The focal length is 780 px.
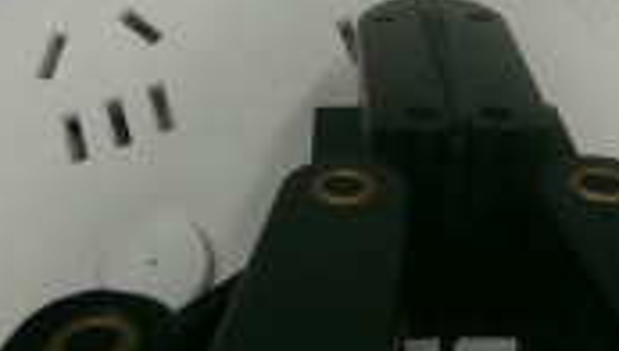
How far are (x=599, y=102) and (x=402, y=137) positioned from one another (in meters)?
0.04

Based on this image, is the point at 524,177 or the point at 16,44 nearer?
the point at 524,177

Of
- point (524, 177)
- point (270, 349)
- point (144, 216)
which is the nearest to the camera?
point (270, 349)

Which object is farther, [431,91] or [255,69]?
[255,69]

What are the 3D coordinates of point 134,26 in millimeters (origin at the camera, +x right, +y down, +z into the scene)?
(-27, -23, 120)

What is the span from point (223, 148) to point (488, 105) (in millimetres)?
42

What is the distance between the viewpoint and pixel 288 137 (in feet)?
0.36

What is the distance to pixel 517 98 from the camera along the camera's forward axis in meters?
0.08

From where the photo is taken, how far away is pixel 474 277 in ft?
0.28

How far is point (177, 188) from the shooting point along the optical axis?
10.9 centimetres

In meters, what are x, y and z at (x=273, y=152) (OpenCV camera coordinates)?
(-0.005, -0.003, 0.109)

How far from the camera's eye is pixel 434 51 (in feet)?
0.30

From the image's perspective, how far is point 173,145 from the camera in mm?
111

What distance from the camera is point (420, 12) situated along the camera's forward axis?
0.344ft

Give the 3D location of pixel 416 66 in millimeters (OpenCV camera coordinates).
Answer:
(13, -13, 90)

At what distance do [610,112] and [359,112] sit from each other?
0.124ft

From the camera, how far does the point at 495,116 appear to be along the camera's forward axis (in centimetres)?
8.2

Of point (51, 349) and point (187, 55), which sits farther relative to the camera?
point (187, 55)

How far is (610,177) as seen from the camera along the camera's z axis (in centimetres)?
7.6

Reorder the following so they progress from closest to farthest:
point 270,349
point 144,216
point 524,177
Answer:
point 270,349, point 524,177, point 144,216
